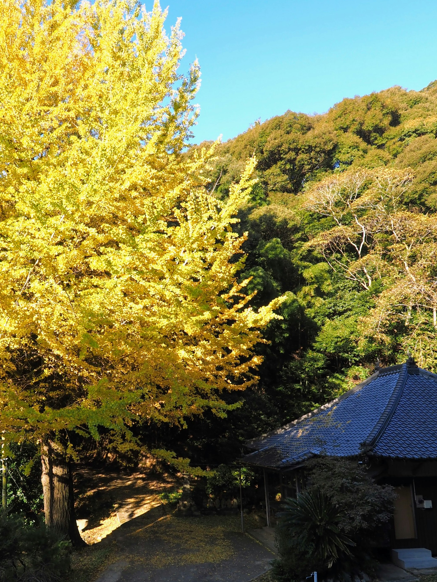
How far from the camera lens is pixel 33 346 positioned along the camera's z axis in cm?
800

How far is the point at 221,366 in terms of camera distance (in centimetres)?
932

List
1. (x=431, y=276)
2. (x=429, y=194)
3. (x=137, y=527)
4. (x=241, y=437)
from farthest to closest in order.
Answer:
(x=429, y=194) > (x=431, y=276) > (x=241, y=437) > (x=137, y=527)

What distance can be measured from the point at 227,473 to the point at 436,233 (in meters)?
16.3

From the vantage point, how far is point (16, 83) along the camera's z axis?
8.50 m

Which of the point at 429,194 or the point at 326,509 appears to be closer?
the point at 326,509

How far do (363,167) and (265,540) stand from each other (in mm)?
29625

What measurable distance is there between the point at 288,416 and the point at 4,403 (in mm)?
14736

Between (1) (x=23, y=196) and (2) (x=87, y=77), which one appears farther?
(2) (x=87, y=77)

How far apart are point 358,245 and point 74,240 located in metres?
23.6

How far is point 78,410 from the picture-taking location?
675 centimetres

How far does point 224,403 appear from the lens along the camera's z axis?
29.7 ft

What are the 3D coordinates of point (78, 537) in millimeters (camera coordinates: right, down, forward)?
(-3721, 6616, 11405)

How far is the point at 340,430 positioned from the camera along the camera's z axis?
12.4 meters

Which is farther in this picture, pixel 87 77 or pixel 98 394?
pixel 87 77

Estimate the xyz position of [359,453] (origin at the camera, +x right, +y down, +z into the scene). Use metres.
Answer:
(3.00, 3.57, 10.22)

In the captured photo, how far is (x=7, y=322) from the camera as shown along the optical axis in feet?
19.2

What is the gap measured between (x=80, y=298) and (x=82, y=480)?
1543 centimetres

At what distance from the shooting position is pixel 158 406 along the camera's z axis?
855 cm

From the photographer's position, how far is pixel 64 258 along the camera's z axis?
643 cm

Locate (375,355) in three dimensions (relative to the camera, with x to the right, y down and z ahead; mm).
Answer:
(7515, 3287, 23699)

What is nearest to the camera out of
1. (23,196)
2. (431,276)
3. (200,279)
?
(23,196)

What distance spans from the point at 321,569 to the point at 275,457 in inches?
157
